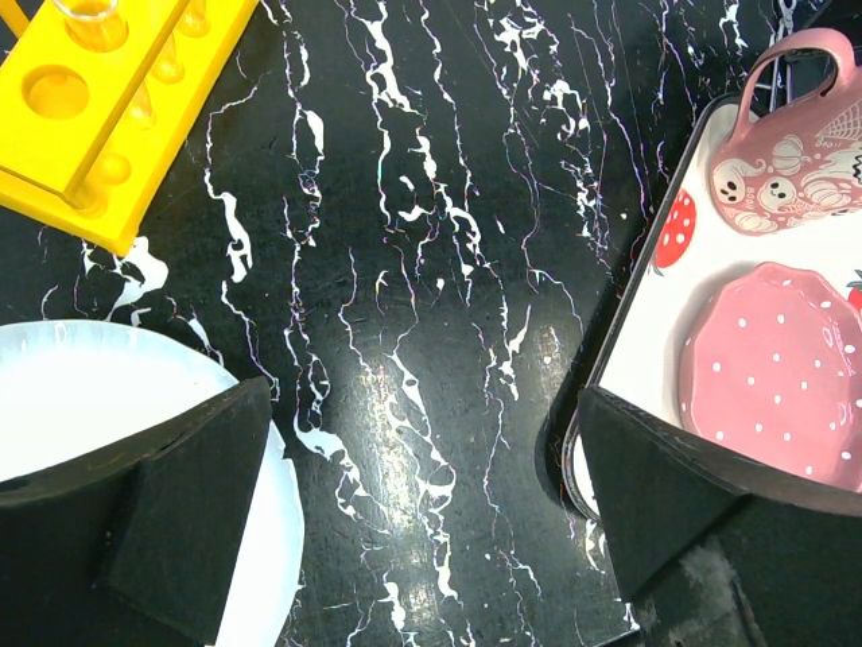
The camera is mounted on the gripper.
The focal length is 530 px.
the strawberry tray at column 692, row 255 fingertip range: 33.1 cm
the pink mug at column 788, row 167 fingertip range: 33.6 cm
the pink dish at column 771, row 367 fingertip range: 36.6 cm
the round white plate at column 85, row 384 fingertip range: 19.0 cm
